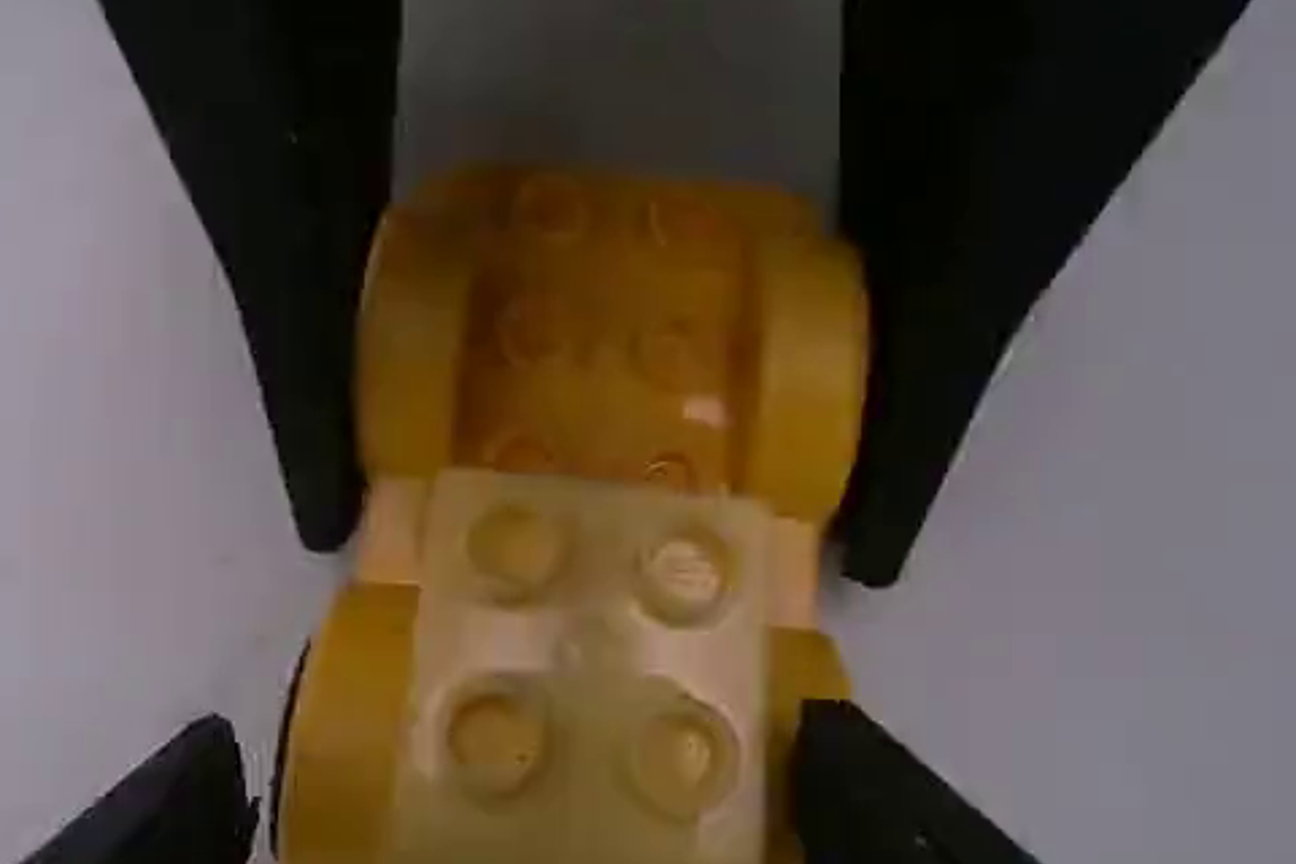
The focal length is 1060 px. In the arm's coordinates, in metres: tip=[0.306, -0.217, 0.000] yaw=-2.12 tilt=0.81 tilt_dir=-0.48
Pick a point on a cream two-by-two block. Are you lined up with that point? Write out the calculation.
Cream two-by-two block: at (576, 811)
Spot straight below the gripper: (522, 768)
Gap right in the picture ≈ 0.006 m
Gap up in the picture ≈ -0.004 m
Picture right, in the arm's axes = (cos(yaw), sin(yaw)) = (cos(-2.12), sin(-2.12)) = (-0.522, -0.853)
Picture up, in the arm's axes = (-sin(yaw), cos(yaw)) = (0.853, -0.522)
Move = gap right × picture right + gap up × picture up = 0.006 × (-0.522, -0.853) + (-0.004) × (0.853, -0.522) = (-0.007, -0.003) m
Goal = tip + move = (0.306, -0.217) + (-0.007, -0.003) = (0.299, -0.220) m
Length of the move = √((-0.007)² + (-0.003)²) = 0.008 m
Lined up (within 0.02 m)? 0.008 < 0.02, so yes
